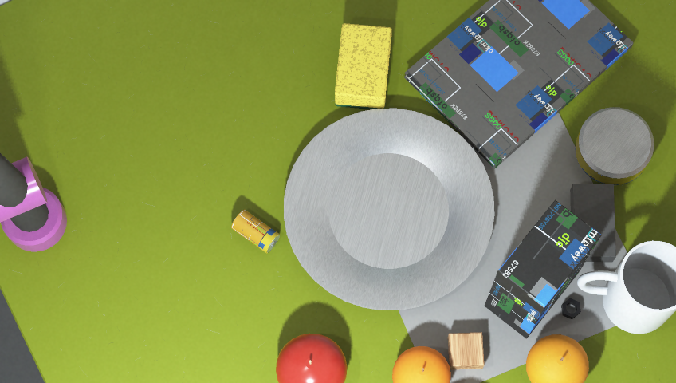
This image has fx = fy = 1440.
Seen from the camera, the can at (614, 146) lies at a depth of 5 feet.
From the viewpoint of this photo, the sponge at (363, 66) is 5 feet away.
The distance from the camera to the point at (337, 341) comes out to 5 feet.
A string stretched from the block at (465, 350) to the sponge at (363, 66) would measure 1 foot.
